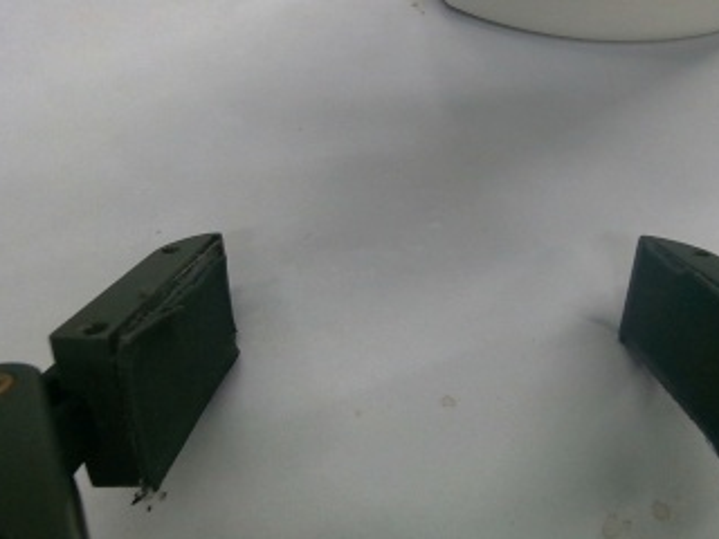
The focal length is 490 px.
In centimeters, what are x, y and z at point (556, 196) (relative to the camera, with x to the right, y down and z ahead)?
(4.7, -1.7, 11.3)

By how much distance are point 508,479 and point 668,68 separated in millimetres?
117

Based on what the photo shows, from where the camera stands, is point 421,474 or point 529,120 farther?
point 529,120

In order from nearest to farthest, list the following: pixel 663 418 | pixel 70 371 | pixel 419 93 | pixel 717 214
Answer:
pixel 70 371, pixel 663 418, pixel 717 214, pixel 419 93

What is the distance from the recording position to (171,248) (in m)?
0.088

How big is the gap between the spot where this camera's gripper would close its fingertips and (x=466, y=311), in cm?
1.1

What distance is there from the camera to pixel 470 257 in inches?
4.22

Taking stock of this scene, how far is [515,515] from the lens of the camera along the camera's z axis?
0.086 m

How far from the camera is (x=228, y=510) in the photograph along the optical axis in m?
0.089

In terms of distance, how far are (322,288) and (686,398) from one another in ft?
0.230

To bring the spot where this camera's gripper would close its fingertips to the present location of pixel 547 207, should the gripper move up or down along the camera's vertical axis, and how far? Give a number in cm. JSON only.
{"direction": "up", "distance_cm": 2.2}

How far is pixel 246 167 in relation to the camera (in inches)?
4.73

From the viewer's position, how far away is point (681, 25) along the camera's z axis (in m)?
0.131

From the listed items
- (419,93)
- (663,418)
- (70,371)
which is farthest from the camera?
(419,93)

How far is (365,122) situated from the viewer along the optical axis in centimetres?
12.4

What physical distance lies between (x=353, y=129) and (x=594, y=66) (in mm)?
69

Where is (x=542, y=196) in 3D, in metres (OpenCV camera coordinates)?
(0.044, -0.017, 0.113)

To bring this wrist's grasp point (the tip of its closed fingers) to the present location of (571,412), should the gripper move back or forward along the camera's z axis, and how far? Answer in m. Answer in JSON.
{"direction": "back", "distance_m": 0.020}

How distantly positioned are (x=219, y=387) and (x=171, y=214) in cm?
4.0

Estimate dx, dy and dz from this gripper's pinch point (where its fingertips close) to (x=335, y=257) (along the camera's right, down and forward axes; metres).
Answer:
(-0.024, -0.010, -0.003)

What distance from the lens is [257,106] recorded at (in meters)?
0.127

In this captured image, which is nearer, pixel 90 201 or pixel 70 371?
pixel 70 371

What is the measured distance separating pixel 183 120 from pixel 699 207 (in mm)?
123

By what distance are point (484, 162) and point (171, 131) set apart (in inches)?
2.92

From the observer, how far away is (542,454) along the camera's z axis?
0.295 ft

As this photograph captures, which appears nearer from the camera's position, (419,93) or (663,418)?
(663,418)

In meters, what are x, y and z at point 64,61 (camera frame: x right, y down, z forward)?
(-0.079, -0.056, 0.137)
